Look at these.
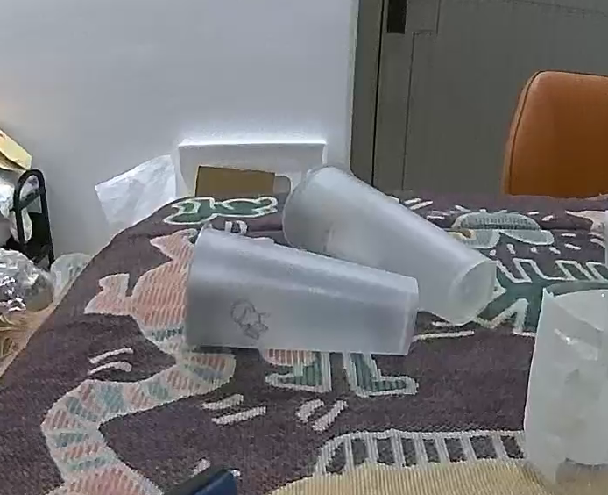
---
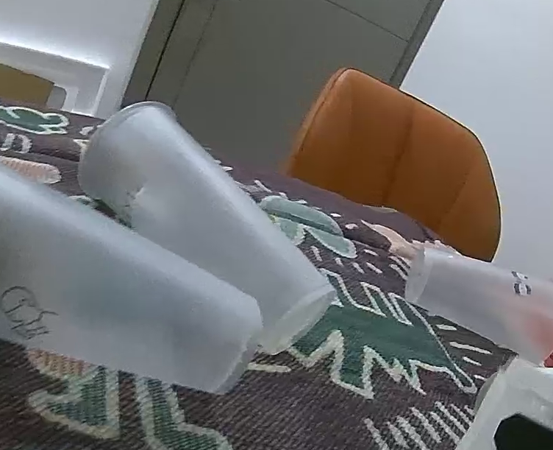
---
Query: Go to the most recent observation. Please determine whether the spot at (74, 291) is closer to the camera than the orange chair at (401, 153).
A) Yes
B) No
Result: A
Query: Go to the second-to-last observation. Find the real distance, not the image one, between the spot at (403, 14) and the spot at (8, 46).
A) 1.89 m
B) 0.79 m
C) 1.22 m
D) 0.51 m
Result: C
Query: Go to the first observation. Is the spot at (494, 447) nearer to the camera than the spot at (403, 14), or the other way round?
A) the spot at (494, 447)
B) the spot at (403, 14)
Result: A
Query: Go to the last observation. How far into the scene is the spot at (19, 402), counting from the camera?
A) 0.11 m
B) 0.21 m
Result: B
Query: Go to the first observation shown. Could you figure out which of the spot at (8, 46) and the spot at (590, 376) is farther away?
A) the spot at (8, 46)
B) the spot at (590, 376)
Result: A
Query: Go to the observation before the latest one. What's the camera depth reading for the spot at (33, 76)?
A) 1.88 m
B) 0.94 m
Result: A
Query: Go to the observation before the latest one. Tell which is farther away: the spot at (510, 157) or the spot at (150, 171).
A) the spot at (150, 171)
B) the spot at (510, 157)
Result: A
